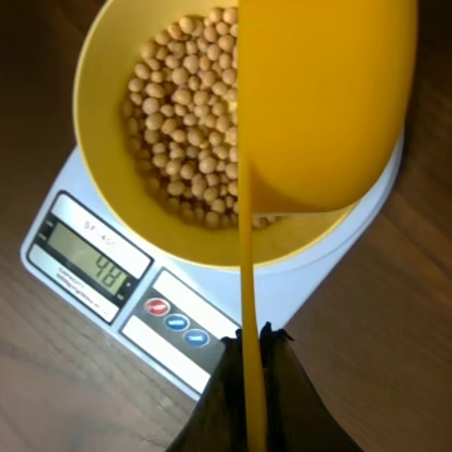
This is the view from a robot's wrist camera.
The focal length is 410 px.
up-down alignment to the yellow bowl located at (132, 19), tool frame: Up by 7.8cm.
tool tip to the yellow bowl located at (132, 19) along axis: 10.4cm.
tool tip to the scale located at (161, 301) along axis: 12.3cm.
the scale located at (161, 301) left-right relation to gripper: Left.
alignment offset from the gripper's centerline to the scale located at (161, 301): Left by 4.9cm, then down by 6.7cm.
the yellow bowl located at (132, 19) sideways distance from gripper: Left by 4.4cm.
